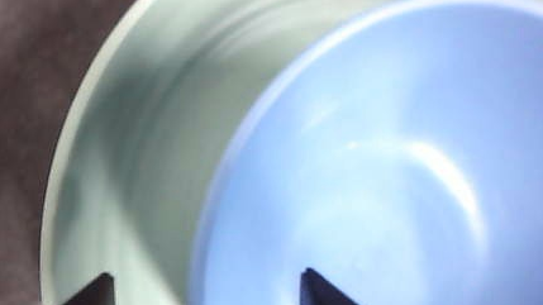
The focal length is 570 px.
- How far would the fingers have to move in a straight line to touch the plate @ column 176, row 76 in millimeters?
- 65 millimeters.
- lateral delta fingertips to the blue bowl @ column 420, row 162
(in millimeters)
- 65 millimeters to the right.
- How far must you still advance to be level with the blue bowl in millimeters?
- 62 millimeters.
- Up-down offset from the TCP line to the blue bowl, per the wrist camera in millimeters?
- 4 millimeters up.
